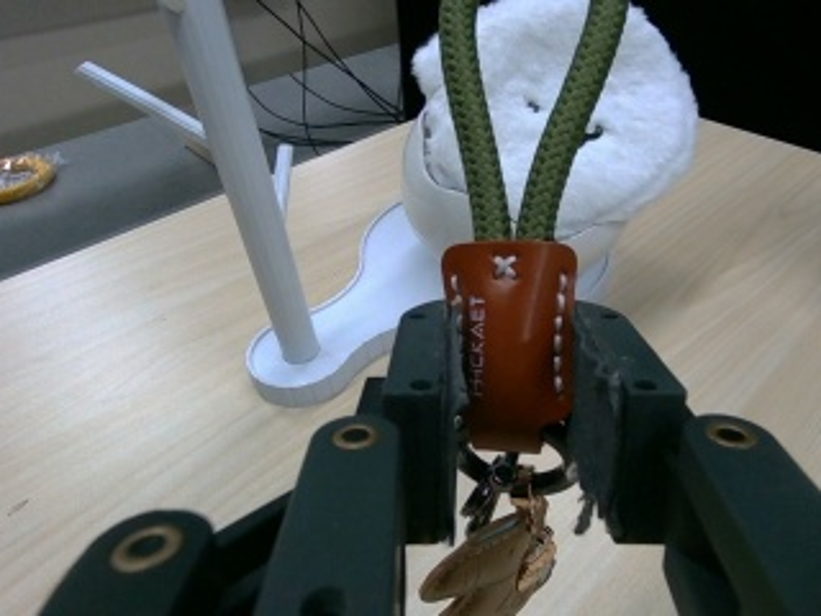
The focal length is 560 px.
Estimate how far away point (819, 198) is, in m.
0.439
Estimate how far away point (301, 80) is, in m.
1.749
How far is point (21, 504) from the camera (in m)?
0.253
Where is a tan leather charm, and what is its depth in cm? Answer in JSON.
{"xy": [506, 278], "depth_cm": 9.5}
